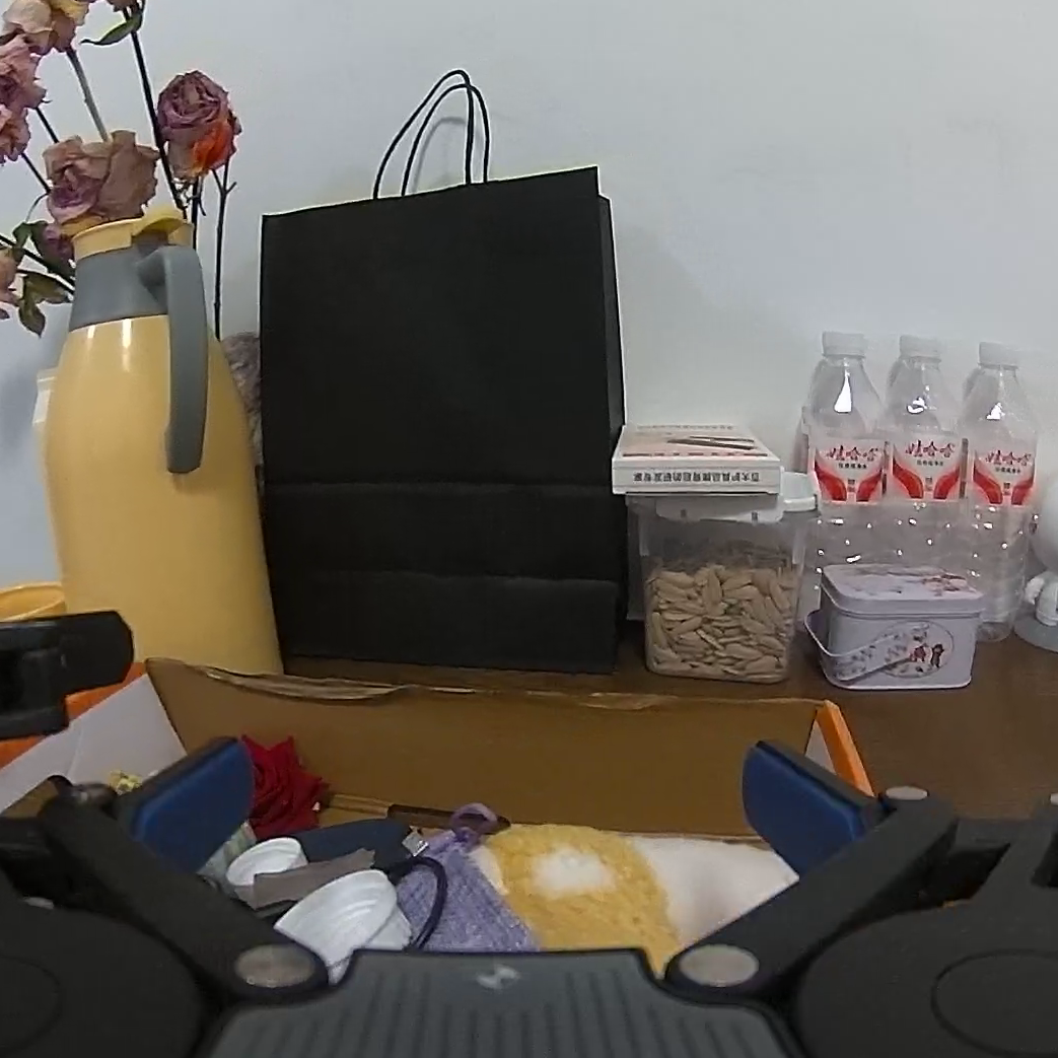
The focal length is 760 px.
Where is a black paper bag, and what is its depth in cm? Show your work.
Pixel: (439, 336)
Edges: (437, 190), (449, 664)
Apparent size = √((449 − 437)² + (664 − 190)²) = 474 px
Real size ≈ 32.7 cm
Distance = focal length × real size / apparent size = 760 × 32.7 / 474 = 52.4 cm
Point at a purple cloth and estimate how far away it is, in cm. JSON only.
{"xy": [479, 922], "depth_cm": 16.6}
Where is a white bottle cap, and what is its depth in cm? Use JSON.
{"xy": [840, 345], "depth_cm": 48.8}
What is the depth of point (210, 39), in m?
0.553
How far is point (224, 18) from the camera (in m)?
0.544
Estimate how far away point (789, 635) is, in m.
0.453
